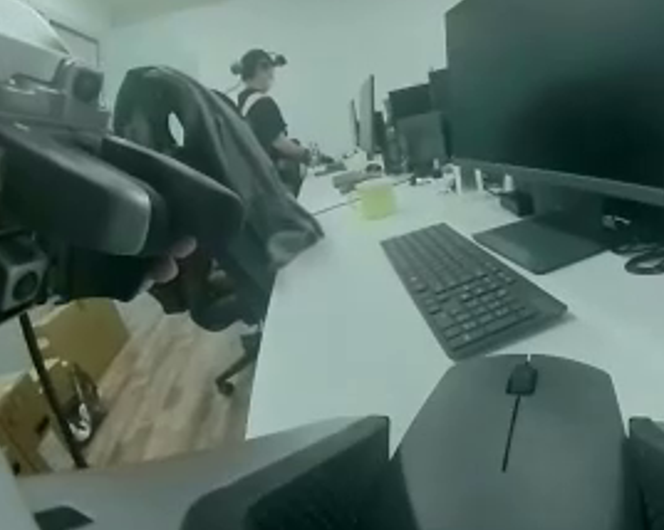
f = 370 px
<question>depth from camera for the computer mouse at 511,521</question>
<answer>Looking through the camera, the computer mouse at 511,521 is about 6.3 centimetres away.</answer>
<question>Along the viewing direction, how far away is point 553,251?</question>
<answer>Measured from the camera, point 553,251 is 47.3 centimetres away.</answer>
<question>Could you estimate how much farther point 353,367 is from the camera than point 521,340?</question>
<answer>The extra depth of point 353,367 over point 521,340 is 6.0 centimetres.</answer>
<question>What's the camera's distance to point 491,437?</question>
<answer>From the viewpoint of this photo, point 491,437 is 8.4 centimetres away.</answer>
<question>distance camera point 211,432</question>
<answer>By my estimate, point 211,432 is 160.5 centimetres from the camera.</answer>
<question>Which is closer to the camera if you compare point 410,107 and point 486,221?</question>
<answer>Comparing point 410,107 with point 486,221, the nearer to the camera is point 486,221.</answer>
